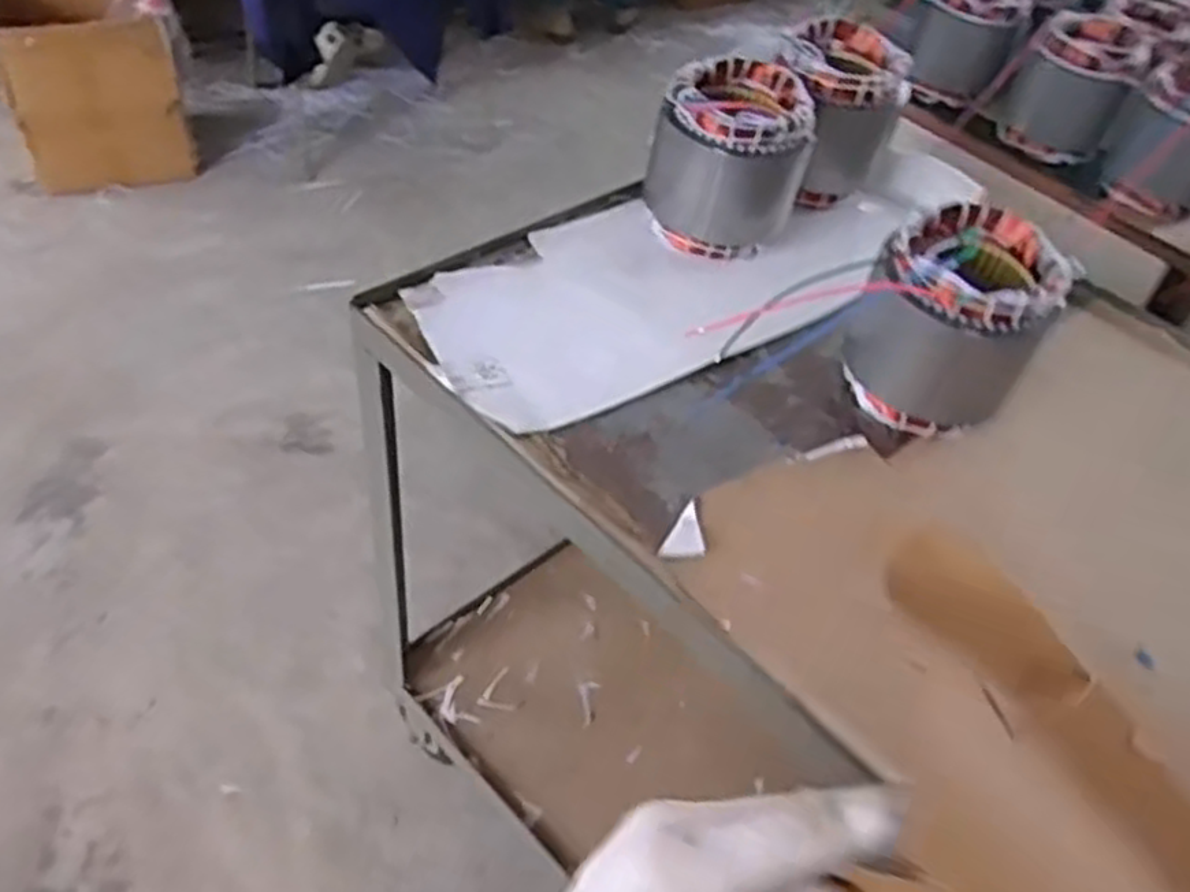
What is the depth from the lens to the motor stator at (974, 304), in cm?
84.9
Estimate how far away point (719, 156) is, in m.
0.93
